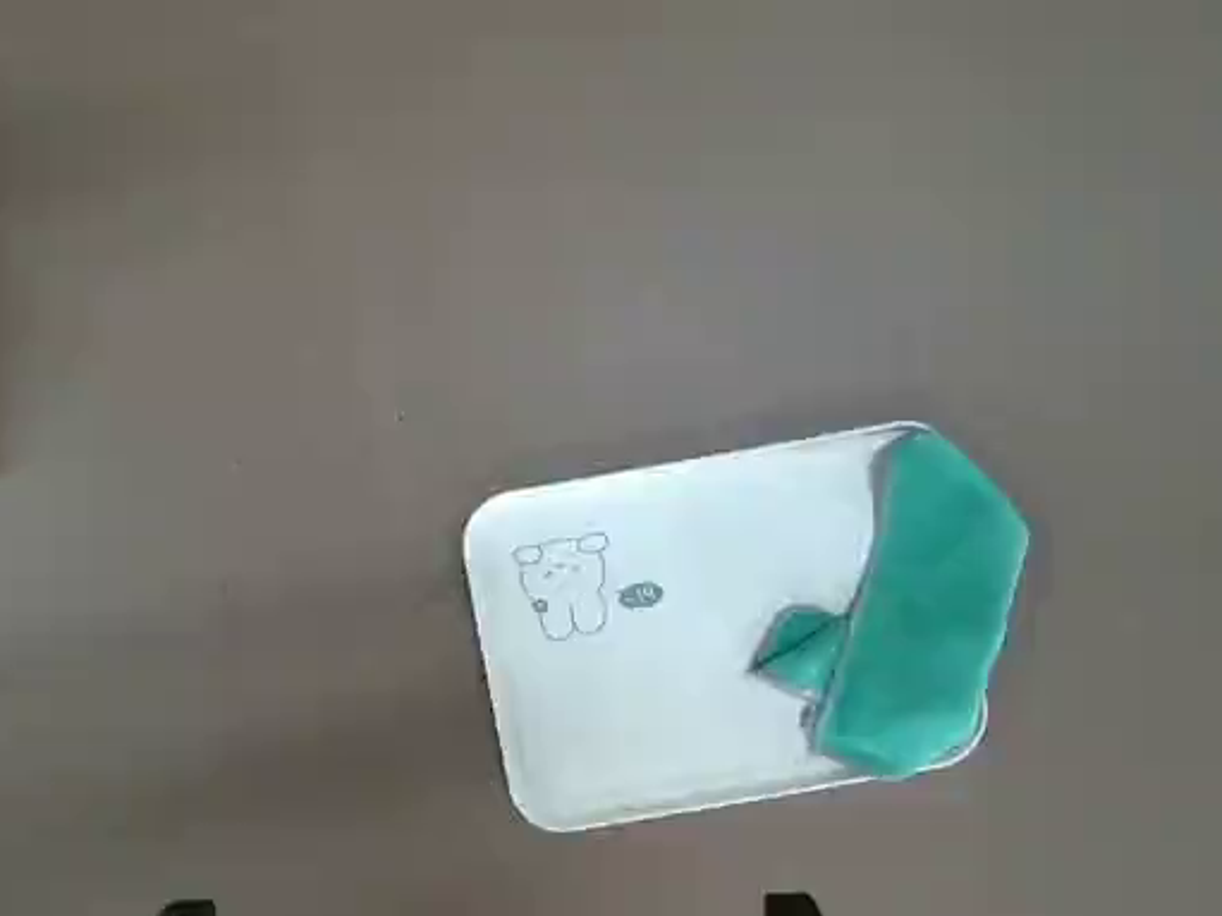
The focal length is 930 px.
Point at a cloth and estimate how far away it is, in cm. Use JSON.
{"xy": [919, 601], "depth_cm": 56.0}
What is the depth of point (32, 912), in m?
0.616
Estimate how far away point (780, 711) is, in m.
0.594
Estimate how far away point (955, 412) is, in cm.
56.9
